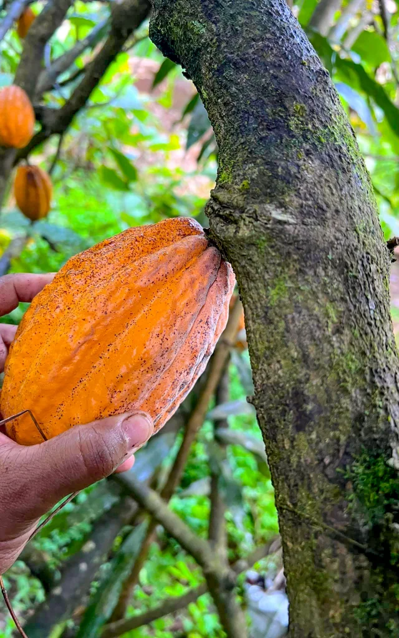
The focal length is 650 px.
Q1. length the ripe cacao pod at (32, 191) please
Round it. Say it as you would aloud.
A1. fifteen centimetres

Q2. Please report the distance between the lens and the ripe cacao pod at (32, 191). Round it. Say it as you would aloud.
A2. one hundred seventy-seven centimetres

